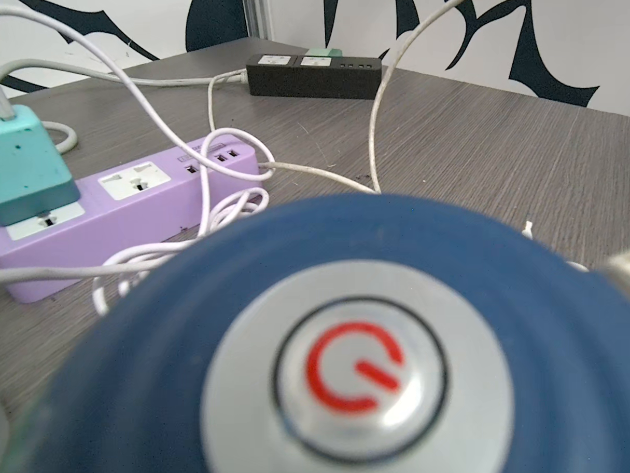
If one sentence says the purple power strip at (131,211) is not left of centre and another says the purple power strip at (131,211) is not right of centre, which sentence is correct, the second or the first?

the second

To protect a centred gripper from the purple power strip at (131,211), on which side should a bumper pad go, right or left?

left

